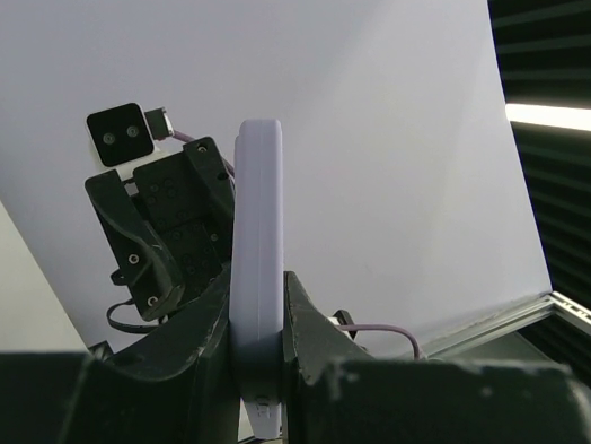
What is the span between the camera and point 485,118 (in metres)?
0.894

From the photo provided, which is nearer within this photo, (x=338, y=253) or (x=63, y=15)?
(x=63, y=15)

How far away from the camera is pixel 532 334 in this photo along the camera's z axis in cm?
372.4

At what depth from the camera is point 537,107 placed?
97.76 inches

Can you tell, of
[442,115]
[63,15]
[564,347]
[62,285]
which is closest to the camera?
[63,15]

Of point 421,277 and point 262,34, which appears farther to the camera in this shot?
point 421,277

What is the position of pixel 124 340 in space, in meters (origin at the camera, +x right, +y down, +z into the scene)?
(-0.335, 0.232, 0.852)

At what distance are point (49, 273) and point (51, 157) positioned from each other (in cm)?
21.1

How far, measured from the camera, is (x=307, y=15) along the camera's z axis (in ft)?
2.503

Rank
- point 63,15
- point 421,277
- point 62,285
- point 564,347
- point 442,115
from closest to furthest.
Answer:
point 63,15 → point 62,285 → point 442,115 → point 421,277 → point 564,347

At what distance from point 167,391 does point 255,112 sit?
0.772 m

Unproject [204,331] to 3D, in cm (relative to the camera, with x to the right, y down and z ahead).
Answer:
(-1.9, 2.2, 9.0)

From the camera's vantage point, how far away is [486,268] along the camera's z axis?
3.174 feet

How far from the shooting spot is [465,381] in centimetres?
3.4

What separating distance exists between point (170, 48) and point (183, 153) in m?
0.495

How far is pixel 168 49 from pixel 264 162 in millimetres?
691

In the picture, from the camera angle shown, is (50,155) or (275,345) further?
(50,155)

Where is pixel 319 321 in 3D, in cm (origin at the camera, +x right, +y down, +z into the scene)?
(0.5, 2.2, 9.7)

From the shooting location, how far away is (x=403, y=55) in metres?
0.825

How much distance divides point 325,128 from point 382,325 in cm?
42.4

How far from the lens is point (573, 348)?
3.280 m

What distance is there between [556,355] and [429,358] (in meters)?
3.192

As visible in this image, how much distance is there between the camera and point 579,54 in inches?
84.25
